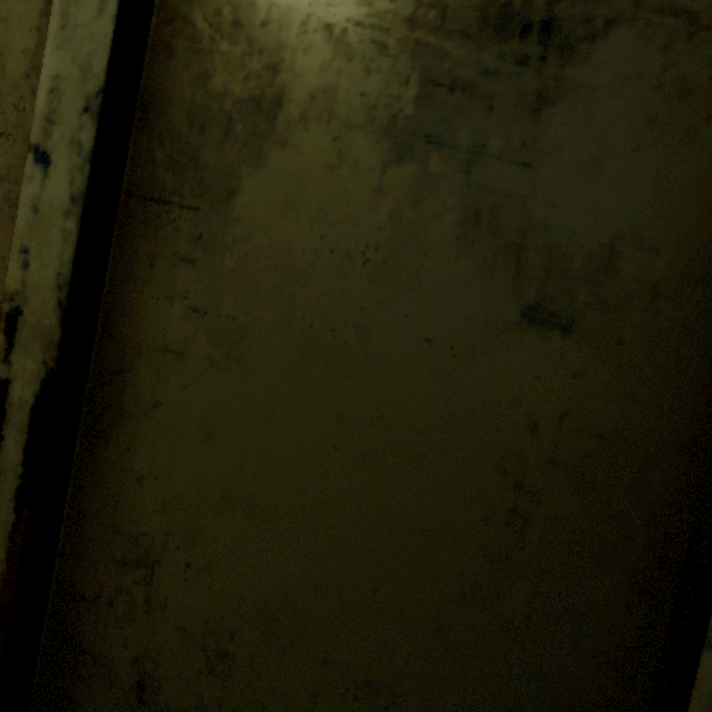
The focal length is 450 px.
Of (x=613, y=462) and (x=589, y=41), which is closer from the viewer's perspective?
(x=613, y=462)

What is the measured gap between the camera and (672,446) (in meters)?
0.66

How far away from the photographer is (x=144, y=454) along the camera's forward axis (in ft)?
2.64

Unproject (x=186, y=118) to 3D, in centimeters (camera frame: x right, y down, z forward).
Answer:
(-31, -43, 83)

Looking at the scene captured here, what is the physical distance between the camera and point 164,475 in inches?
31.3

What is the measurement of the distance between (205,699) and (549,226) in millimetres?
976

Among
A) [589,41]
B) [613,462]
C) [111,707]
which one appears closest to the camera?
[613,462]

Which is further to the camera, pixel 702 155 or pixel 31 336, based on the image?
pixel 31 336

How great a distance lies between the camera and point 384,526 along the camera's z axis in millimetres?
723

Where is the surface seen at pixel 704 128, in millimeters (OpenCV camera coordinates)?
(482, -314, 690)

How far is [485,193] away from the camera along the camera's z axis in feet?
2.41

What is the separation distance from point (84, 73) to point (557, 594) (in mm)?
1138

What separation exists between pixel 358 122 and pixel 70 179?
0.50m

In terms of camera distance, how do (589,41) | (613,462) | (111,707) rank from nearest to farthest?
(613,462) → (589,41) → (111,707)

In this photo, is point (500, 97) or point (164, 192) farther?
point (164, 192)

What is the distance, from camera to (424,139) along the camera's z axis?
76 centimetres

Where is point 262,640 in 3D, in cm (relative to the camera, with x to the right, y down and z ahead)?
(-16, 49, 74)

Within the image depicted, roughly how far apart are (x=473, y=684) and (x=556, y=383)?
0.48 meters

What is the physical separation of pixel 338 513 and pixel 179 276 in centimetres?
50

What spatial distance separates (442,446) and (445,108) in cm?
53

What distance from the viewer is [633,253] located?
2.27ft

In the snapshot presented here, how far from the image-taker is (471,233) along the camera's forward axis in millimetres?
733

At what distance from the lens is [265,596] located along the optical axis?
0.75 meters
